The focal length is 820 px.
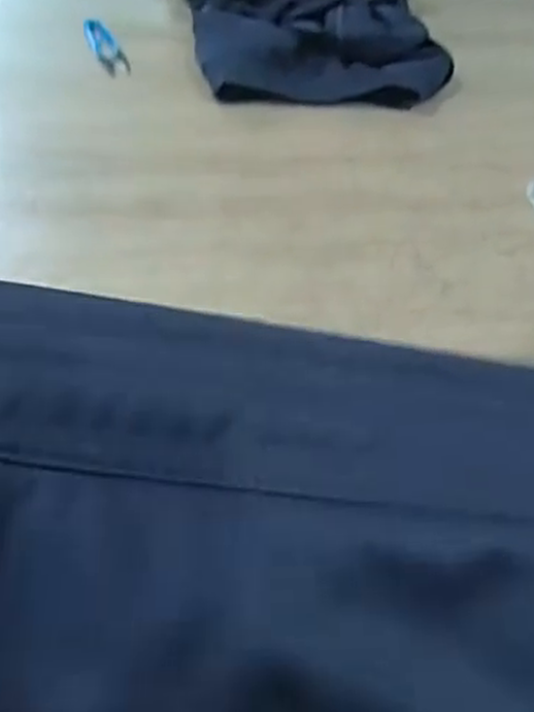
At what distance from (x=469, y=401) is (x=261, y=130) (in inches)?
26.73

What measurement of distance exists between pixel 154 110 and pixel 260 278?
0.275 m

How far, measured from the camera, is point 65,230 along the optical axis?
71.3cm

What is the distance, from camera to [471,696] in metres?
0.173

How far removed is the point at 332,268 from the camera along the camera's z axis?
2.243 ft

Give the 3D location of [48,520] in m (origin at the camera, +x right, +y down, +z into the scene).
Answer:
(-0.041, 0.031, 0.161)

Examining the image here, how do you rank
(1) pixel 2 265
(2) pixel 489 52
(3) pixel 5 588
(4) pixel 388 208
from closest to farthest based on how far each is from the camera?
(3) pixel 5 588 → (1) pixel 2 265 → (4) pixel 388 208 → (2) pixel 489 52

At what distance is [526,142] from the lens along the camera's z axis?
826mm

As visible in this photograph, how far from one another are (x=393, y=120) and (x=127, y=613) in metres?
0.762

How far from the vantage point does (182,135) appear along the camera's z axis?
0.807 m

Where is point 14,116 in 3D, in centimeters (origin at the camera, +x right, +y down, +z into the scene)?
(-25.3, -24.1, 81.8)

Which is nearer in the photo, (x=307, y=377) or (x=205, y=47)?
(x=307, y=377)

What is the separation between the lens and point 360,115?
841 millimetres

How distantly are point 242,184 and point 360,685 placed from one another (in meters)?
0.628

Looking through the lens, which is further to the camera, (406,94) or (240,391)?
(406,94)

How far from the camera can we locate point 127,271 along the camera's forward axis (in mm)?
682

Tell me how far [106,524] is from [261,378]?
4.2cm

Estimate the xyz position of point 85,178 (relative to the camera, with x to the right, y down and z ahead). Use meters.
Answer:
(-0.170, -0.166, 0.763)

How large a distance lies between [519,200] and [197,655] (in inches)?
27.15

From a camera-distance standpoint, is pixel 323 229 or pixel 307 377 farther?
pixel 323 229

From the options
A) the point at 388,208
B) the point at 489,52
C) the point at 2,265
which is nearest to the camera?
the point at 2,265

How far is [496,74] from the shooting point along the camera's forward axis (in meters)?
0.923

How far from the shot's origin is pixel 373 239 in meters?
0.708
